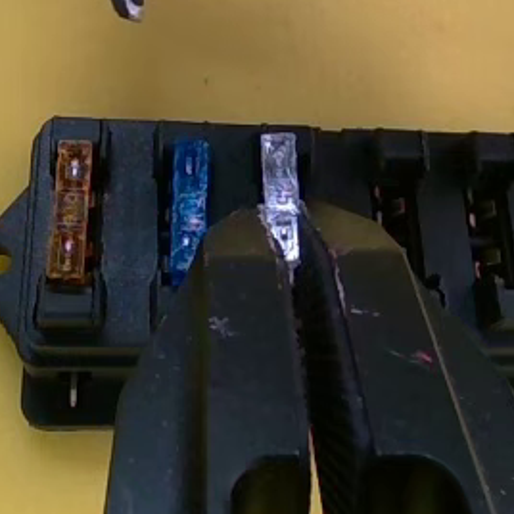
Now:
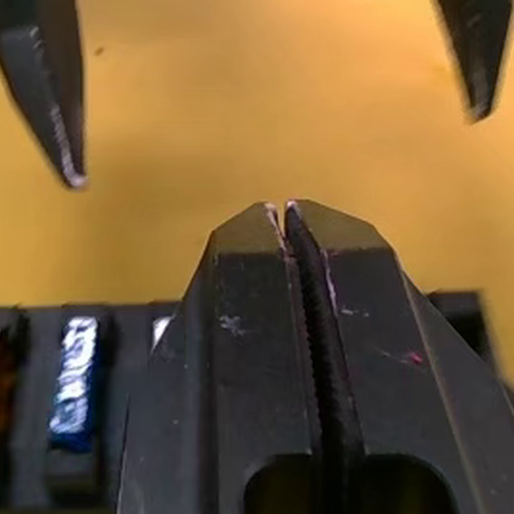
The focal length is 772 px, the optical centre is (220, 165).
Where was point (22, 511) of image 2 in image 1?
moved
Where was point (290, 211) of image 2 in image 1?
on the gripper
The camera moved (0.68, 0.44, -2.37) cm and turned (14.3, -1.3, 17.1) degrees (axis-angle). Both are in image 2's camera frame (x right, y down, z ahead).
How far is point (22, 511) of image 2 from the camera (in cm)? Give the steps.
Same point in image 1: it moved, so can't triangulate
Depth: about 11.6 cm
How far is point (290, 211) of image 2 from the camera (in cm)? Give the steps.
Same point in image 1: it moves with the camera, so can't triangulate
Depth: about 9.6 cm
